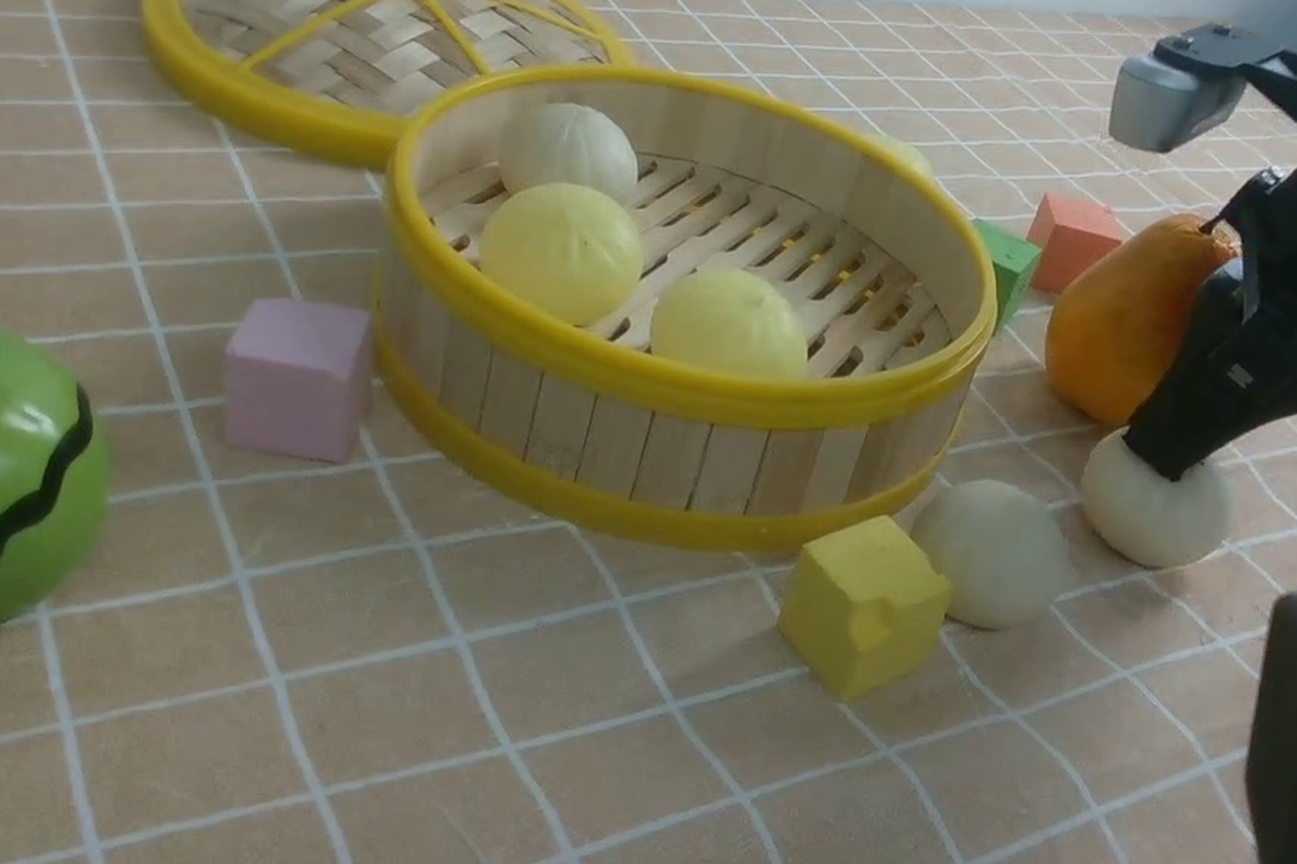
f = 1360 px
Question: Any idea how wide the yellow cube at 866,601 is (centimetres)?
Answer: 4.7

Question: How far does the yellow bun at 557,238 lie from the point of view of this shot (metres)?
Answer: 0.462

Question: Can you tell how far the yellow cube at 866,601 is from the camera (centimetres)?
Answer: 39.0

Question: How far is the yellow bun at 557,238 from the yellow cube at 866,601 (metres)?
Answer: 0.166

